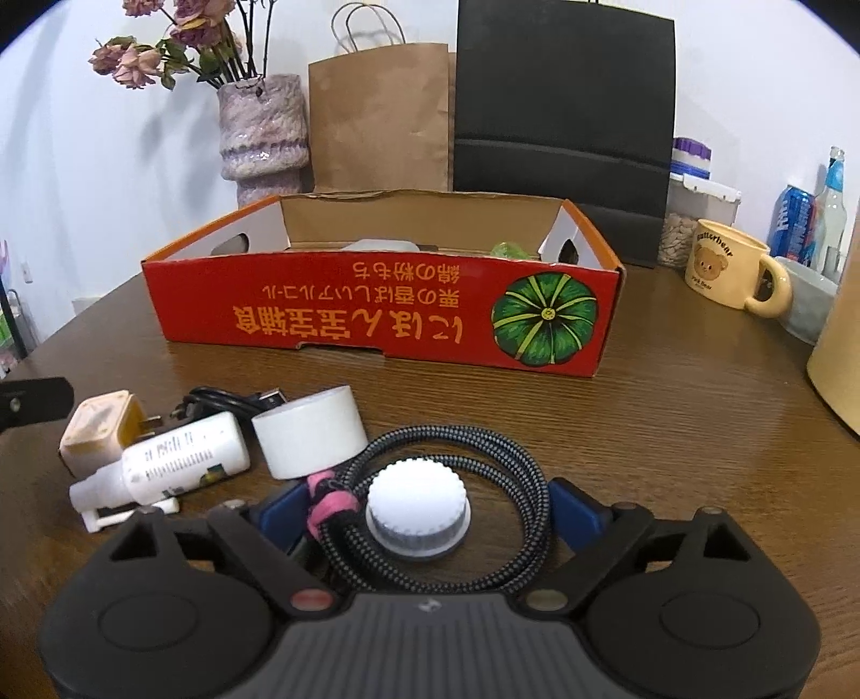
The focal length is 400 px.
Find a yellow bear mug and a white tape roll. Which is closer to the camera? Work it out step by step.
Yellow bear mug: at (726, 264), depth: about 32.0 cm
White tape roll: at (312, 430), depth: about 14.7 cm
Comparison: 14.7 < 32.0
Closer to the camera: white tape roll
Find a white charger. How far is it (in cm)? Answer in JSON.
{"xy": [95, 434], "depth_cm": 14.1}
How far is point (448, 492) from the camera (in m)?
0.130
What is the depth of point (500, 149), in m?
0.387
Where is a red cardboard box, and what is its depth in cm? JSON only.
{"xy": [377, 312], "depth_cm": 22.8}
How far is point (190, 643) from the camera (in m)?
0.039
